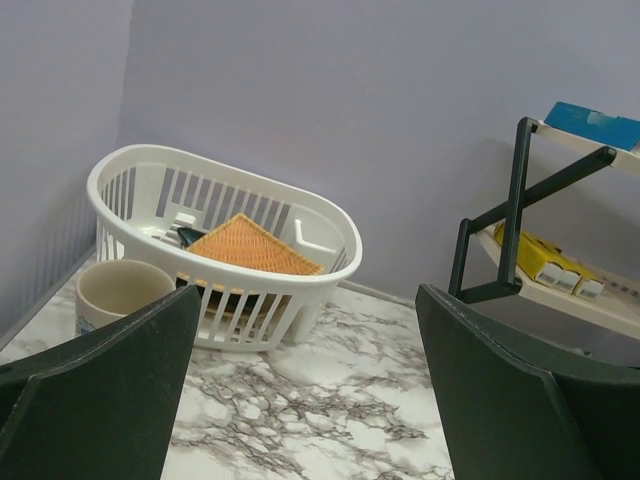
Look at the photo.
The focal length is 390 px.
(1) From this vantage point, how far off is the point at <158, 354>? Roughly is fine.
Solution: About 11 centimetres from the camera.
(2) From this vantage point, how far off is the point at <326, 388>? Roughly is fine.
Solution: About 56 centimetres from the camera.
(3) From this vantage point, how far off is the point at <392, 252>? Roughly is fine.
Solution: About 83 centimetres from the camera.
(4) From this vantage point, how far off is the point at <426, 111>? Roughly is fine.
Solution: About 70 centimetres from the camera.
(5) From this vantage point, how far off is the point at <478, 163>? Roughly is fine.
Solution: About 75 centimetres from the camera.
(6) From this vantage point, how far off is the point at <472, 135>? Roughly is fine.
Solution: About 72 centimetres from the camera.
